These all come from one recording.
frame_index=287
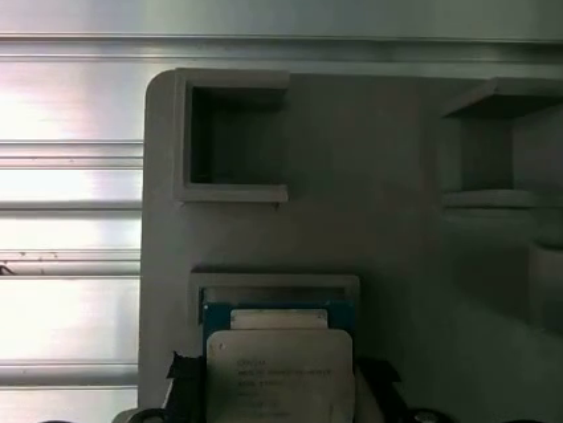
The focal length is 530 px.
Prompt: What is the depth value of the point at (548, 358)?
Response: Maybe 7.9 inches.

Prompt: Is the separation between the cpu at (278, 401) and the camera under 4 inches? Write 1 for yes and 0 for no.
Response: 0

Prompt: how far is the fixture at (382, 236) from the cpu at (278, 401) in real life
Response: Looks like 2.7 inches.

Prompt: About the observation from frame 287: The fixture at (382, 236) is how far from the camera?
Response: Roughly 7.6 inches.

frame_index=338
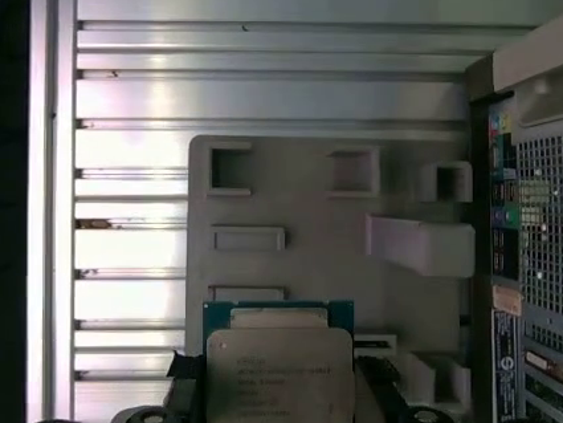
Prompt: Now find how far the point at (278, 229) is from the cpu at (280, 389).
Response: The distance is about 9.9 inches.

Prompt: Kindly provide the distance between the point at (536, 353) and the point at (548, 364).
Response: I'd say 0.5 inches.

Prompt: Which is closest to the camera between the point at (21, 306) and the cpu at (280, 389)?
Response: The cpu at (280, 389) is the nearer one.

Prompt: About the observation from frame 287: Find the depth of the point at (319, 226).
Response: Roughly 7.5 inches from the viewpoint.

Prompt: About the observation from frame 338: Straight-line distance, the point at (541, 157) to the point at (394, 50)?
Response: Just about 5.7 inches.

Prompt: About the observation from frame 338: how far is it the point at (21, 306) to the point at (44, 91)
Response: About 36.4 inches, straight-line.

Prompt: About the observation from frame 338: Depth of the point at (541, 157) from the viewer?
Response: Roughly 13.9 inches from the viewpoint.

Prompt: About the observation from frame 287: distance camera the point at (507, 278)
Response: The camera is 7.8 inches from the point at (507, 278).

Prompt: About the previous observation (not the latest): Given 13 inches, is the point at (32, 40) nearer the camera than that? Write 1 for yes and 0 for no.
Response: 1

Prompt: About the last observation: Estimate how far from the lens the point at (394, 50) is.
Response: The depth is 16.8 inches.

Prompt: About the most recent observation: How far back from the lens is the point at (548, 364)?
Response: Depth: 14.1 inches.

